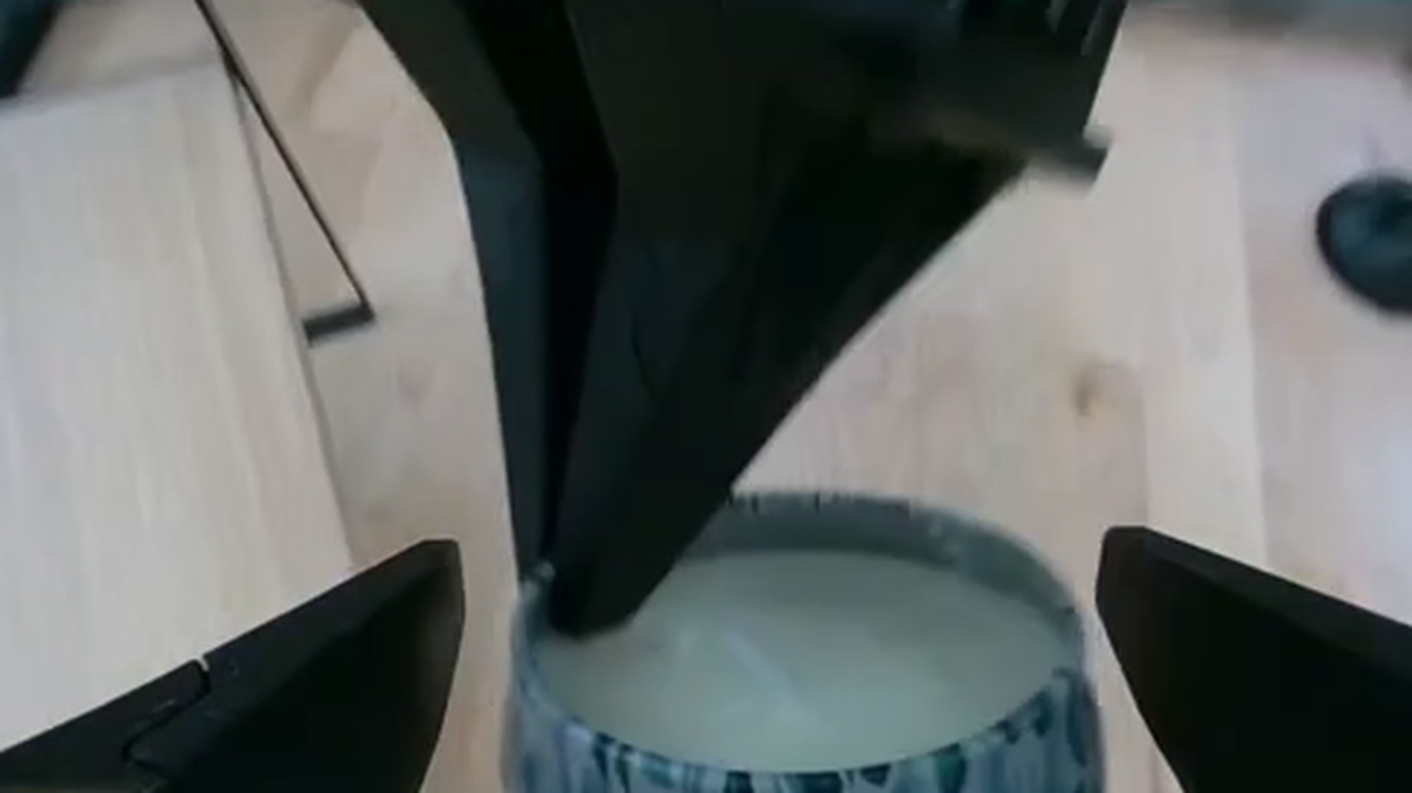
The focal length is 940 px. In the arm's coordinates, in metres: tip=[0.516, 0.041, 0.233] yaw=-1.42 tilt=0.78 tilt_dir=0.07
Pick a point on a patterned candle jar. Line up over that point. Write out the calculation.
Patterned candle jar: at (800, 713)
Going straight down, the gripper lands at: (765, 579)
Error right in the image ≈ 0.000 m
Error up in the image ≈ -0.017 m
Image right, in the arm's axes = (cos(yaw), sin(yaw)) = (cos(-1.42), sin(-1.42)) = (0.150, -0.989)
Image up, in the arm's axes = (-sin(yaw), cos(yaw)) = (0.989, 0.150)
Move = error right × image right + error up × image up = 0.000 × (0.150, -0.989) + (-0.017) × (0.989, 0.150) = (-0.017, -0.003) m
Goal = tip + move = (0.516, 0.041) + (-0.017, -0.003) = (0.499, 0.038) m
Length of the move = √((-0.017)² + (-0.003)²) = 0.017 m
Lined up already (within 0.02 m)? 0.017 < 0.02, so yes
